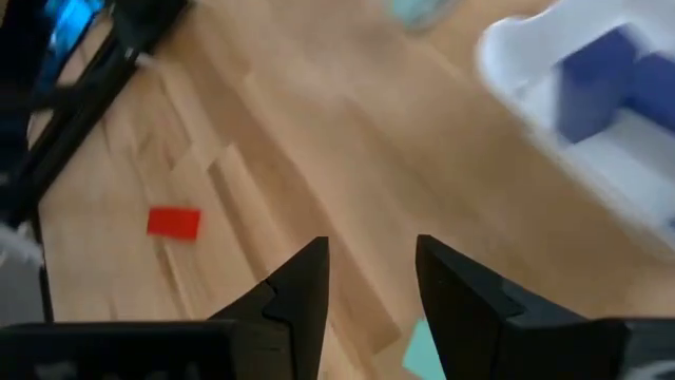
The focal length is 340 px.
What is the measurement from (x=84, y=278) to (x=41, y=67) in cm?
39.1

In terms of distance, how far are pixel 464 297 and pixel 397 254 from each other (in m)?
0.163

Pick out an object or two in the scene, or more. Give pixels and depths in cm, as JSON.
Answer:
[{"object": "loose teal block", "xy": [422, 348], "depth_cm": 18.7}]

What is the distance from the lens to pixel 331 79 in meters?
0.287

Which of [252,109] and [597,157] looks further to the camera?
[252,109]

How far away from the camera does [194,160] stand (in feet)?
1.174

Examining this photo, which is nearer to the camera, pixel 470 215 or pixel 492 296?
pixel 492 296

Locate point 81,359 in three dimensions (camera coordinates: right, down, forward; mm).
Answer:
(-28, 18, 37)

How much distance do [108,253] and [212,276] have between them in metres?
0.188

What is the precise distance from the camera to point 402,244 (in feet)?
0.762

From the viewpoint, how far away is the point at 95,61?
1.570 feet

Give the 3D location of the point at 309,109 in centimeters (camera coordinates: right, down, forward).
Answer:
(-3.0, -7.0, 29.3)

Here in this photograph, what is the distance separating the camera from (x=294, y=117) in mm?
300

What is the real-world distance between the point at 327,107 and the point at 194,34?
23.1 centimetres

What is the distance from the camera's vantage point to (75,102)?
451 millimetres

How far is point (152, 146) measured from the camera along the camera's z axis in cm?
40.1

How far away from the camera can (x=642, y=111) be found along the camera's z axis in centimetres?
17.6

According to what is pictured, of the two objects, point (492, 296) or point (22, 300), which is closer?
point (492, 296)
